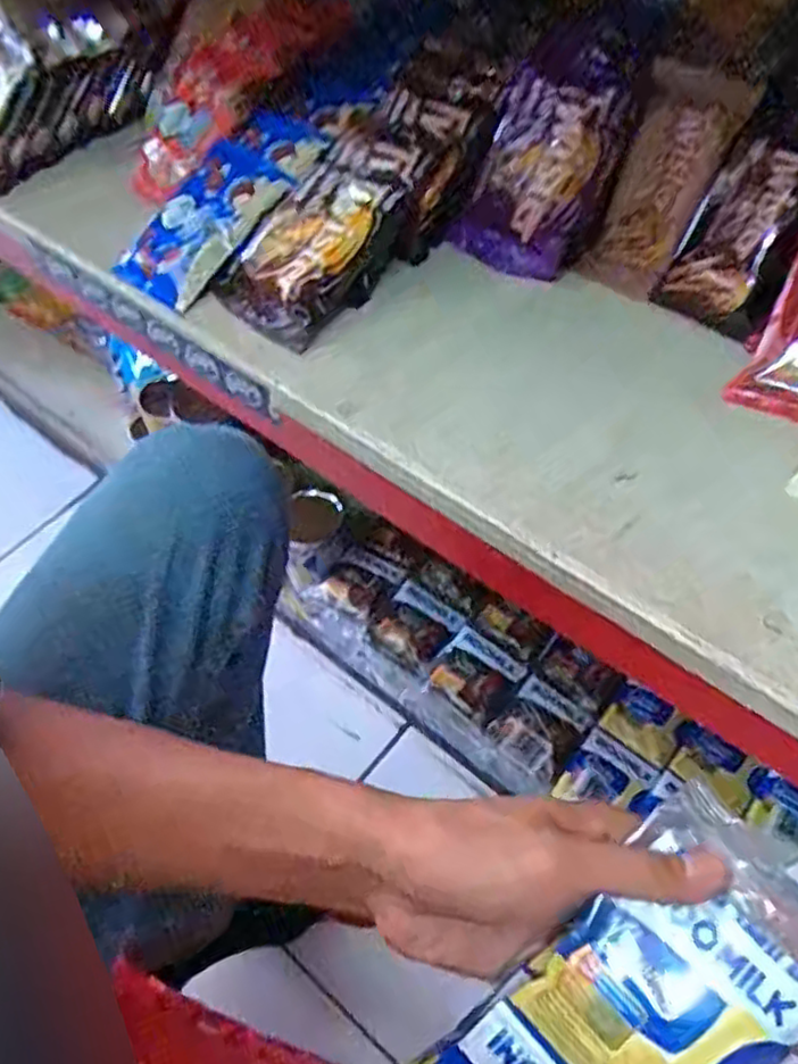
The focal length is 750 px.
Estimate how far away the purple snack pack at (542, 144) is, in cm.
55.4
